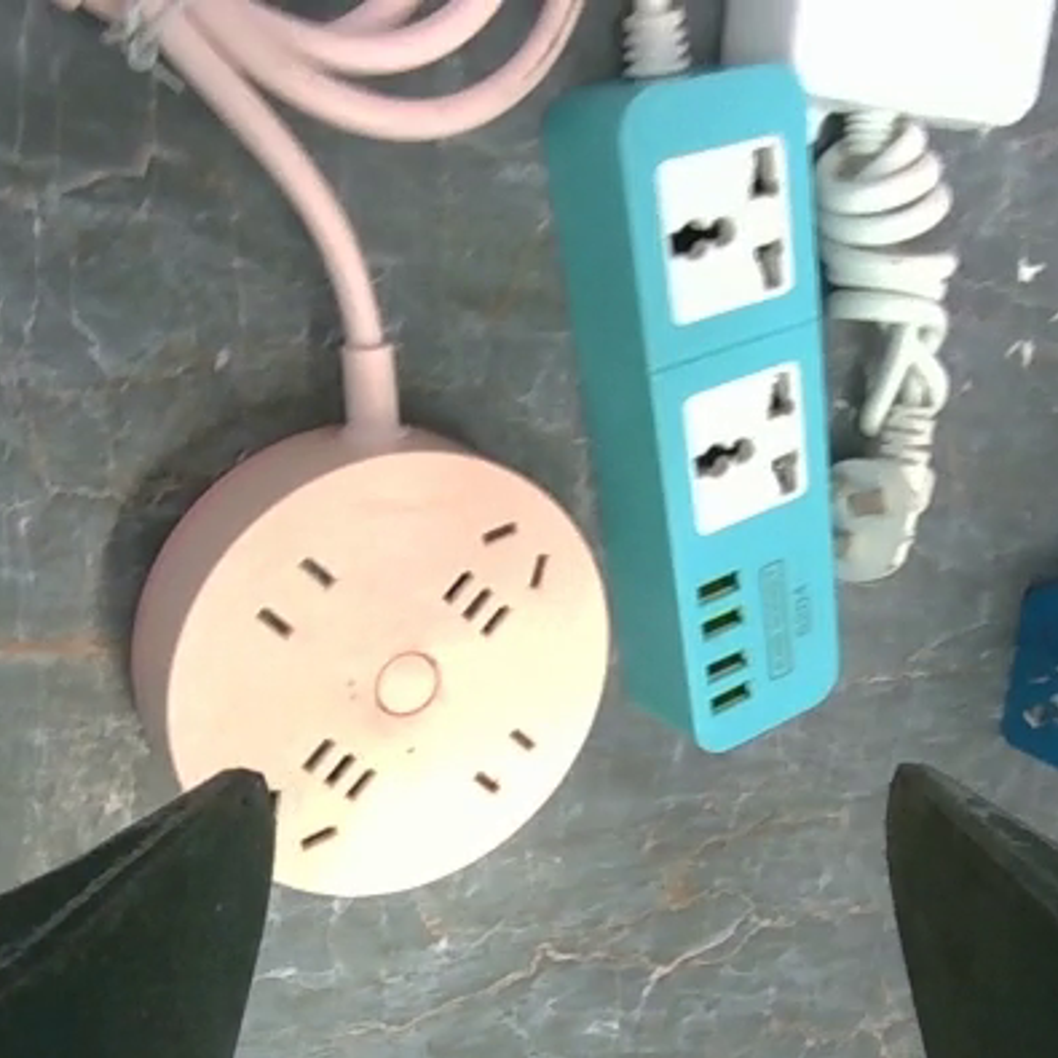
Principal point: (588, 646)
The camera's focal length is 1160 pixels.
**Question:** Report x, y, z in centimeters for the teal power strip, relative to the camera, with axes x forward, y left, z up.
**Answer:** 23.4, -1.8, 10.0

